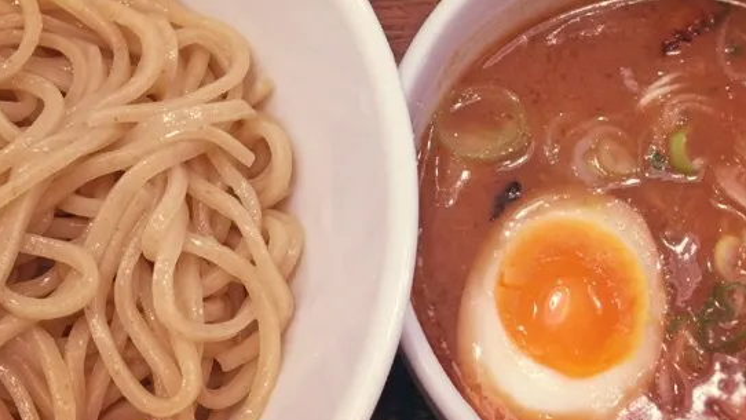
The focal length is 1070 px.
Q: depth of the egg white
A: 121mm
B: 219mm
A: B
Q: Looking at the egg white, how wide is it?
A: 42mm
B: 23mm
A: A
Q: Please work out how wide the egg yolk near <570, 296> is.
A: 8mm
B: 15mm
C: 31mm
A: C
